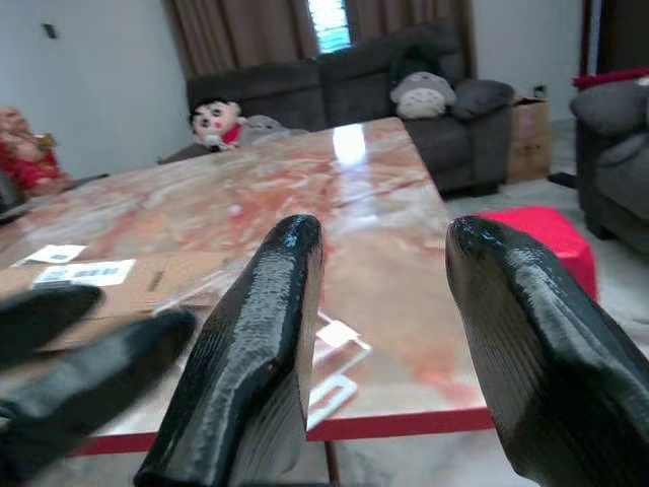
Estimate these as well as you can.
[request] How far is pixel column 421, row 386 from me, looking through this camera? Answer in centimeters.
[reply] 24.0 cm.
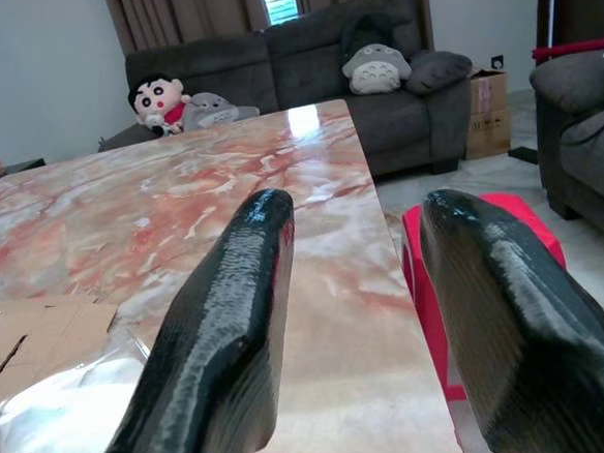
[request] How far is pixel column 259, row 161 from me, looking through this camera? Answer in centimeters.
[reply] 63.0 cm.
